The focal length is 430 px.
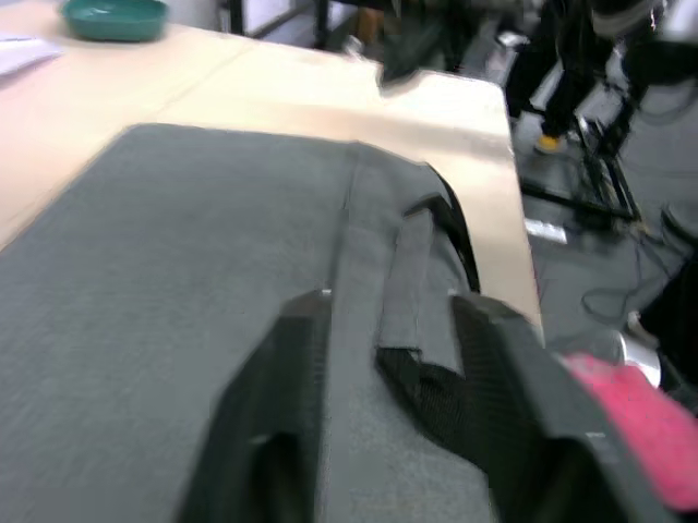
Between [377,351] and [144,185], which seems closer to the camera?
[377,351]

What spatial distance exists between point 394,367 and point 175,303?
115 mm

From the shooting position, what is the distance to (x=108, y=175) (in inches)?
12.26

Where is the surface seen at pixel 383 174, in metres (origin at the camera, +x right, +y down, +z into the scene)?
(0.024, -0.066, 0.324)

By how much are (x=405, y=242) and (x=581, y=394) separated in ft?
0.66

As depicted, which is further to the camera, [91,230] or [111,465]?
[91,230]

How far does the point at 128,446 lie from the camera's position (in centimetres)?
16.1

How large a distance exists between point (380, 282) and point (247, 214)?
103mm

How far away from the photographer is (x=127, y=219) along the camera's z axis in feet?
0.90

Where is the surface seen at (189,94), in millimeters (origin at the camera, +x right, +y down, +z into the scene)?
(-191, -198, 500)

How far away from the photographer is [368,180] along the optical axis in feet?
1.04

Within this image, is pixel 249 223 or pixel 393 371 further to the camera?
pixel 249 223

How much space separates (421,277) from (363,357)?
6.2 centimetres

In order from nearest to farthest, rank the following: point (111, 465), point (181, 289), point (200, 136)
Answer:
point (111, 465) → point (181, 289) → point (200, 136)

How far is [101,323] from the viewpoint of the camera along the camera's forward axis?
20.7 cm

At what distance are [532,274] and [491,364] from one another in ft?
0.82

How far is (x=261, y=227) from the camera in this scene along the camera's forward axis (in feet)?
0.88

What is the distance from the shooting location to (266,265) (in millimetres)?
242

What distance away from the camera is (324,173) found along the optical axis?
0.32 m

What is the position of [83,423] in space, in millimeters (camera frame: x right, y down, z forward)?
(-106, 64, 168)

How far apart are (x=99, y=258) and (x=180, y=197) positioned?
0.231 feet

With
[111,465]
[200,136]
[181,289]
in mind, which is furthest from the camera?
[200,136]

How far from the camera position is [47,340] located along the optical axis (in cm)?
19.9
